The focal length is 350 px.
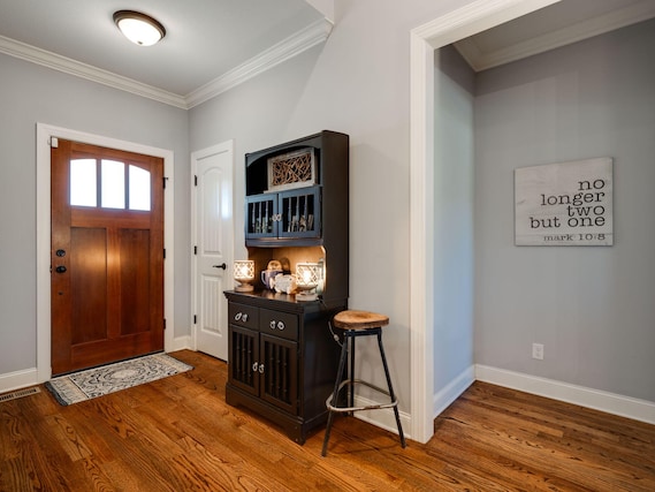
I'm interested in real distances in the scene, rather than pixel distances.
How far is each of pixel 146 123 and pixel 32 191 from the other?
1.21 metres

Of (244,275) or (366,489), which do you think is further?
(244,275)

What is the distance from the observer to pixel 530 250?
2.69 metres

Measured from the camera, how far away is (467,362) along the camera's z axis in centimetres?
284

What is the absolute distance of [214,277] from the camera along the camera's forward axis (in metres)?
3.65

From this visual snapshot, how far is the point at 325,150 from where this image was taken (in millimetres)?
2202

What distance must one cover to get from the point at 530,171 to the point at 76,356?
4225 mm

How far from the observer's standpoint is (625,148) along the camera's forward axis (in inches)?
88.9

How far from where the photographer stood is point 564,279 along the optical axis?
251 centimetres

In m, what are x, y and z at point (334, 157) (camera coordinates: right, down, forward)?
(0.05, -0.58, 2.26)

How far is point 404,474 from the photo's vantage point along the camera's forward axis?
5.68 ft

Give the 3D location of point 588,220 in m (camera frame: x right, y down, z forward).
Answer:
(1.87, -0.18, 2.39)

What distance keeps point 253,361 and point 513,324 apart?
2073 mm

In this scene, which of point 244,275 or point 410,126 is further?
point 244,275

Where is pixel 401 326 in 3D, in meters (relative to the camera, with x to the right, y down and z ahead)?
(0.46, 0.50, 2.13)

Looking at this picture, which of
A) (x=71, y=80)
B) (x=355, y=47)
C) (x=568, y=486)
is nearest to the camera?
(x=568, y=486)

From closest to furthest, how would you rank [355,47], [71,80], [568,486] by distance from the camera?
[568,486] < [355,47] < [71,80]

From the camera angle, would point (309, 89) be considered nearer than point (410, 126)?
No

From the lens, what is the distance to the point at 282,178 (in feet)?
8.61

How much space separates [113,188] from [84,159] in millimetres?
329

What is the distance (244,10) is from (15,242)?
8.50 ft

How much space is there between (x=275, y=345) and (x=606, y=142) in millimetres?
2659

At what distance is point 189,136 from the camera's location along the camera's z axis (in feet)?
13.1
